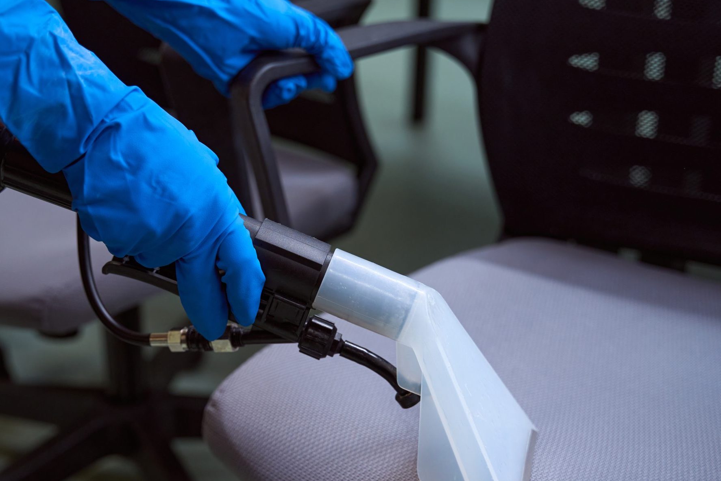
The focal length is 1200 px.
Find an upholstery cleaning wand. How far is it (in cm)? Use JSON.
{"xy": [291, 296], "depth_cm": 76.4}
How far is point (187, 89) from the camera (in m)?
0.981
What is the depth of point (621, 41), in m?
0.981
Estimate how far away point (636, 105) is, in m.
0.998
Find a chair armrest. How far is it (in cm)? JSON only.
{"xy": [306, 64], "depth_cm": 96.2}
